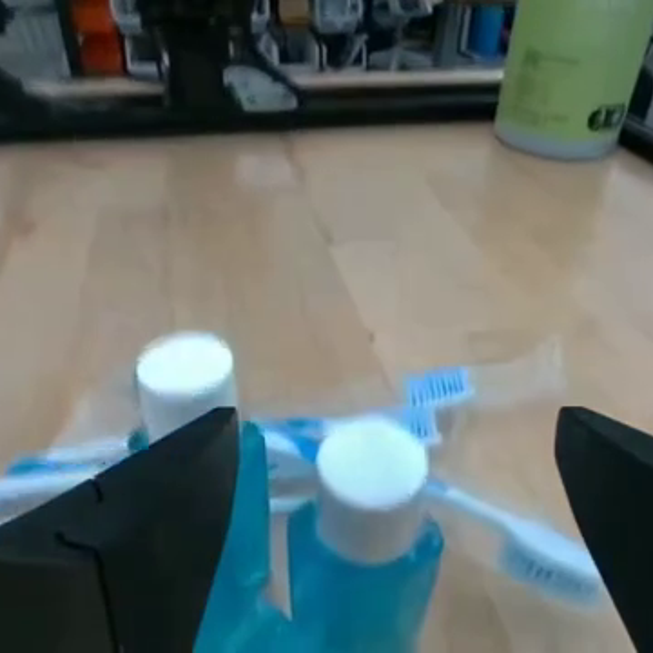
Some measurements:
[INFO] pre-approach fingertip alignment for the white toothbrush at (545, 559) (mm; use signs: + is right and up): [49, -67]
[INFO] the white toothbrush at (545, 559) ahead of fingertips along the tool axis (mm): 41
[INFO] offset to the white cap at (370, 456), gripper frame (mm; use signs: + is right and up and forward): [-4, -10, 6]
